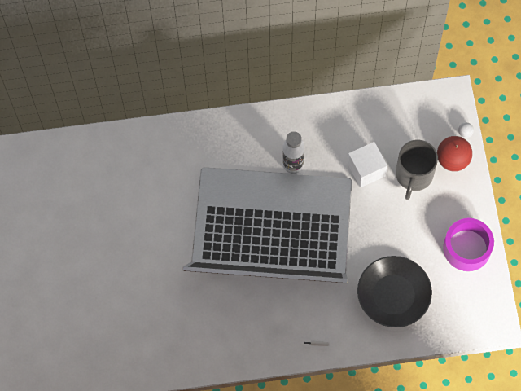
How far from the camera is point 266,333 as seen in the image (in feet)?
9.906

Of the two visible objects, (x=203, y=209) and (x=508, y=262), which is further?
(x=508, y=262)

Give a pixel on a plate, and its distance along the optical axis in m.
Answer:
[394,292], 3.041 m

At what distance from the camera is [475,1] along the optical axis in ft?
13.365

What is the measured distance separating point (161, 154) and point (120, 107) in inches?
21.69

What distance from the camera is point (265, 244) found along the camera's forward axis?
3.069m

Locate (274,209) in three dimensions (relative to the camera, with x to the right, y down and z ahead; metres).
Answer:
(0.028, 0.028, 3.095)

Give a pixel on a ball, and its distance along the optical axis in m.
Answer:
[466, 129], 3.130 m

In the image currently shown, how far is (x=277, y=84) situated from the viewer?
12.032ft

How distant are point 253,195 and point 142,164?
238 millimetres

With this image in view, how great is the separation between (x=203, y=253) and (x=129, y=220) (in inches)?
6.59

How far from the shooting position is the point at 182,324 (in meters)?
3.027

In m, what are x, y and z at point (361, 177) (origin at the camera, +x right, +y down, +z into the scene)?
(0.199, -0.036, 3.072)

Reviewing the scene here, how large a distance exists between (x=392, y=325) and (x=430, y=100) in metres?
0.492

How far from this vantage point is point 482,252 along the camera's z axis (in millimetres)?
3072

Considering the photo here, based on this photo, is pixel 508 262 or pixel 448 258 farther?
pixel 508 262

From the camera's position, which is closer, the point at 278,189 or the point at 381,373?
the point at 278,189

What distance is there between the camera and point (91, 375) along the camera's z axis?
2994 mm

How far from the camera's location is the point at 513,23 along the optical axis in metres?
4.050
